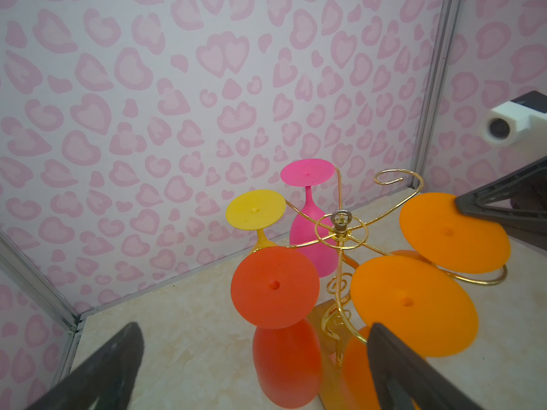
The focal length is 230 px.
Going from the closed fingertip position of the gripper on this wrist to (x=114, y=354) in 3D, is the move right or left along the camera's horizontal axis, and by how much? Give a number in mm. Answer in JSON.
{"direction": "left", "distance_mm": 43}

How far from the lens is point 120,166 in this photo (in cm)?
50.8

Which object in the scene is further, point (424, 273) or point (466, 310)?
point (424, 273)

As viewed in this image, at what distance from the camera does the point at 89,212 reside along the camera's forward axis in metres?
0.521

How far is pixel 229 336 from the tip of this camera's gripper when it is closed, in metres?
0.488

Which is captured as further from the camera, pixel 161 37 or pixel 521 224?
pixel 161 37

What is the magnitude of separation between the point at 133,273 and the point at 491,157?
104.9 cm

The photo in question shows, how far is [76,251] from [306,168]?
2.014ft

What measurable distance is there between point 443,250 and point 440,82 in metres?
0.732

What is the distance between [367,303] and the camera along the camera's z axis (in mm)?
175

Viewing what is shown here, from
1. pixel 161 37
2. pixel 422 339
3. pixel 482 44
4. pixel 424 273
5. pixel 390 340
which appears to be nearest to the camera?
pixel 390 340

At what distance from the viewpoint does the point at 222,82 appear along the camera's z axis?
524 mm

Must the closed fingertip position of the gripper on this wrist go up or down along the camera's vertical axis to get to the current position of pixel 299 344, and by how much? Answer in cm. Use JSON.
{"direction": "down", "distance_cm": 8.1}

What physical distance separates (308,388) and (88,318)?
647 millimetres

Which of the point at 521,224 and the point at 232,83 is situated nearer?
the point at 521,224

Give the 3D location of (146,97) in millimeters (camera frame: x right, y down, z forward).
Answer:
(-277, -219, 475)

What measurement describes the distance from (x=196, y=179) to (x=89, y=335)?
46.7 cm

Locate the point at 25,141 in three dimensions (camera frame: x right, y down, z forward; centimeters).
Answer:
(-50.3, -12.1, 41.8)

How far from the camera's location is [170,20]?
44.0 cm

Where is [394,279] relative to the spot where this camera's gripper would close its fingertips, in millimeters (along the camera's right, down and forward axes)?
(103, 4, 95)

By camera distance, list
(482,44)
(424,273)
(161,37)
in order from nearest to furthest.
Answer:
(424,273)
(161,37)
(482,44)

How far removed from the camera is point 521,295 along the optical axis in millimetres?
525

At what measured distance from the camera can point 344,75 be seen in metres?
0.632

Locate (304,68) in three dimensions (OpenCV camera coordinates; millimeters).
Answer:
(73, -320, 583)

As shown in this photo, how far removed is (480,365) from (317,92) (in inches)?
24.46

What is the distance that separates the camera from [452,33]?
66.2 centimetres

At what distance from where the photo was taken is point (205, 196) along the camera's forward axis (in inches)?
24.60
